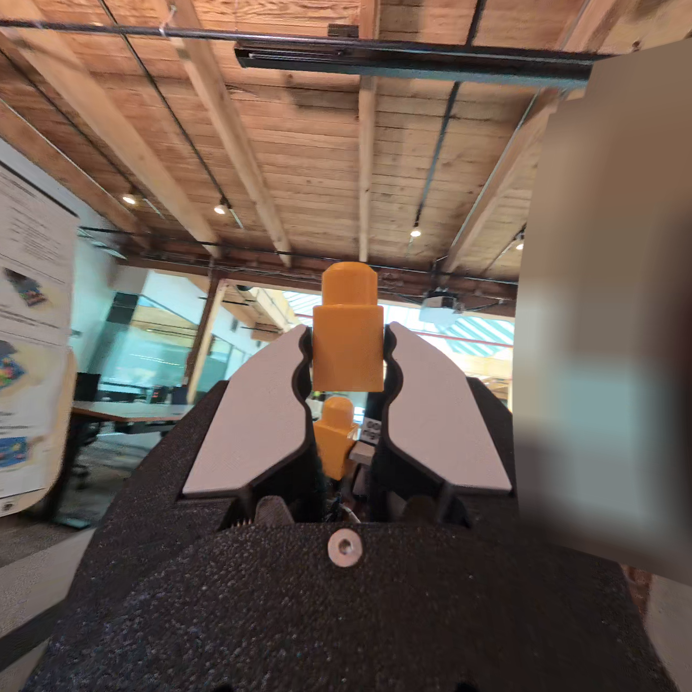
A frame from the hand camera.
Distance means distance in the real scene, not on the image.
The distance from point (95, 111) to point (302, 23) is 205 centimetres.
Point (458, 422) sits 8 centimetres from the camera.
From the viewpoint of this photo, point (302, 23) is 192 centimetres away.
distance from point (434, 69) to point (92, 274) is roughly 558 centimetres
Between point (504, 231) and point (95, 111), the one that comes first in depth is point (95, 111).
From the look of it, point (47, 634) is 37 centimetres from the camera.
Between point (92, 274) and point (434, 69), the one more in the foreground is point (434, 69).
